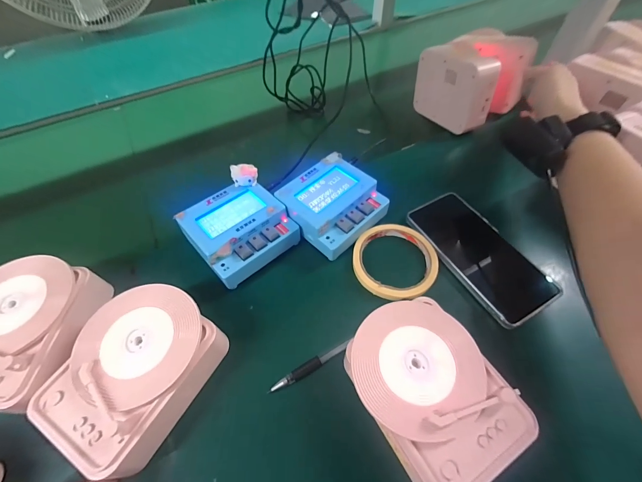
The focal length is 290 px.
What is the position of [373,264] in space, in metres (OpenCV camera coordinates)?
(0.060, 0.027, 0.337)

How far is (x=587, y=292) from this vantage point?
0.800 feet

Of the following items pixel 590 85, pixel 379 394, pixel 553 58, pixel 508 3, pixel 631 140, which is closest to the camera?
pixel 379 394

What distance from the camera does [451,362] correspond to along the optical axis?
233mm

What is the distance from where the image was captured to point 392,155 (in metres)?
0.46

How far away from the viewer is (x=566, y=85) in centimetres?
31.7

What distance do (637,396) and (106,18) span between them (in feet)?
3.94

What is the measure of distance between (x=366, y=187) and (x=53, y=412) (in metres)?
0.34

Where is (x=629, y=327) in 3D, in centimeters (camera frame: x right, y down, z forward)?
(20.8, 5.9, 19.9)

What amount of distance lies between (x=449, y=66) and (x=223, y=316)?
460 mm

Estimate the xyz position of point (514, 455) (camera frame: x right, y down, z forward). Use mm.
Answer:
(134, 148, 204)

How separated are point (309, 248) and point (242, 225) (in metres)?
0.08

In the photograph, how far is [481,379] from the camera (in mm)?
225

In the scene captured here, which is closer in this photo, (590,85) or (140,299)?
(140,299)

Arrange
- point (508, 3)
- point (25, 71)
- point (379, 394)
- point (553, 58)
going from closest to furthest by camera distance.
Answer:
point (379, 394), point (553, 58), point (508, 3), point (25, 71)

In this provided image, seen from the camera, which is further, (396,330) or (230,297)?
(230,297)

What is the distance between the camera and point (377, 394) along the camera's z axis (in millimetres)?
223

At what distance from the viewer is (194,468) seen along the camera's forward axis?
0.24 metres

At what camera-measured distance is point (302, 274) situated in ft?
1.10

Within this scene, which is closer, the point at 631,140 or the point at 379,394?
the point at 379,394

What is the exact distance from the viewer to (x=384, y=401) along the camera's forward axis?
220 mm

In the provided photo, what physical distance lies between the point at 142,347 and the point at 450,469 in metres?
0.25

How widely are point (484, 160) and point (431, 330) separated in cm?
30.8
